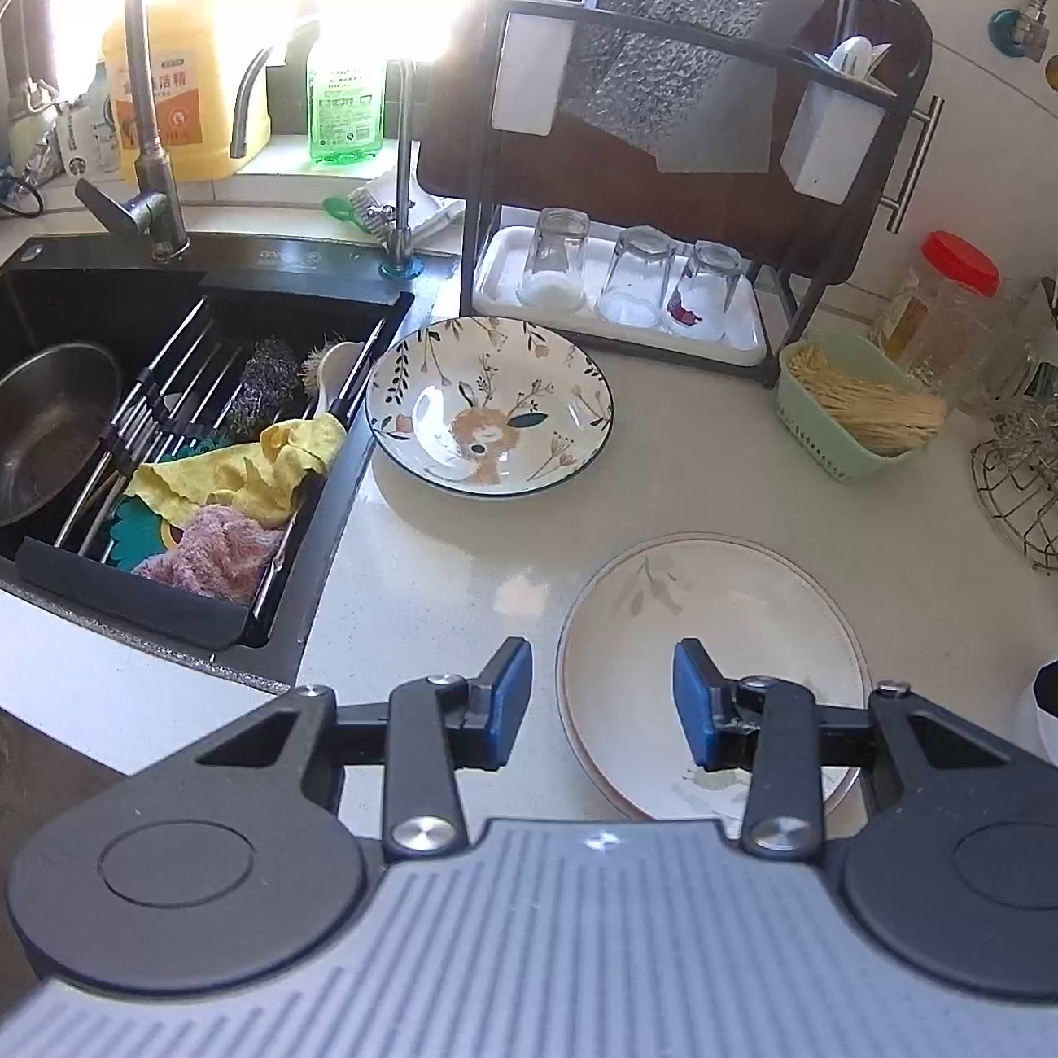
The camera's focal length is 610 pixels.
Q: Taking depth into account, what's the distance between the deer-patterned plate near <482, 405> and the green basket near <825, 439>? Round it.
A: 27 cm
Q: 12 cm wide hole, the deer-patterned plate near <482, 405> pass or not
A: no
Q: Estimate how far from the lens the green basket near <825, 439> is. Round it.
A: 47 cm
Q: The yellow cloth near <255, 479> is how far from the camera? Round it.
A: 42 cm
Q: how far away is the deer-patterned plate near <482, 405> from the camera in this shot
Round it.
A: 45 cm
